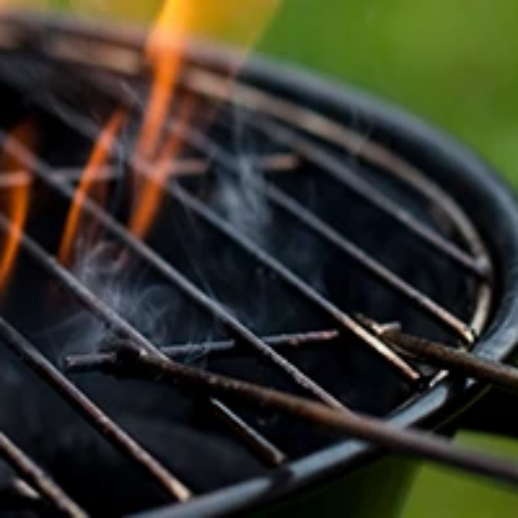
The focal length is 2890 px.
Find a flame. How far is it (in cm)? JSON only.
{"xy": [89, 185], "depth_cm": 56.1}
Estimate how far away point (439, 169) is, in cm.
55.9
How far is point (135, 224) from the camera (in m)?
0.56
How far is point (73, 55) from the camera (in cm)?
62.1
